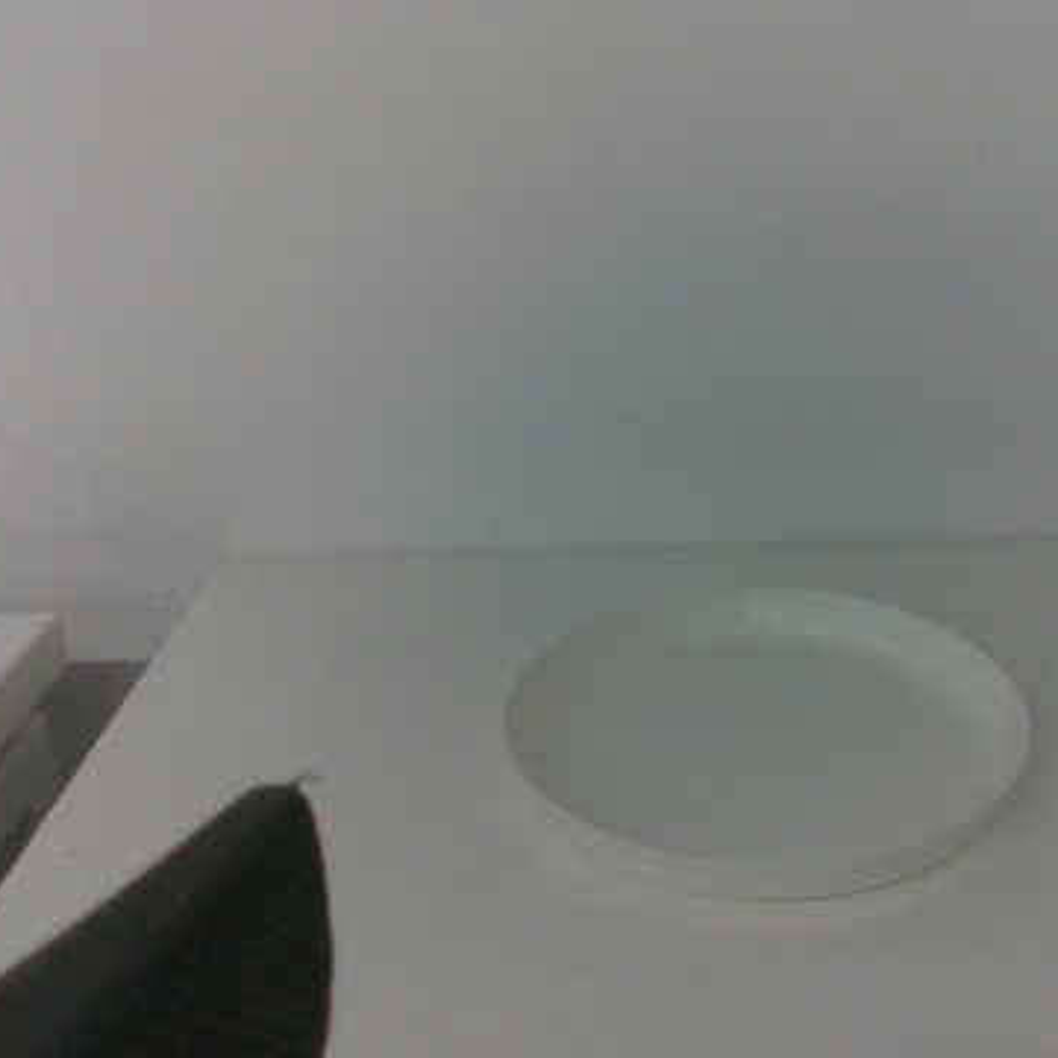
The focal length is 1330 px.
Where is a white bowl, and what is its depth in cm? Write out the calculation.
Pixel: (768, 730)
Opposite edges: (509, 745), (1030, 745)
Apparent size = 1030 - 509 = 521 px
Real size ~ 17.9 cm
Depth = focal length * real size / apparent size = 1330 * 17.9 / 521 = 45.7 cm
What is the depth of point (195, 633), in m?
0.567
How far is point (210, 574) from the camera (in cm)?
64.6
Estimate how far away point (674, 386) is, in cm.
61.4
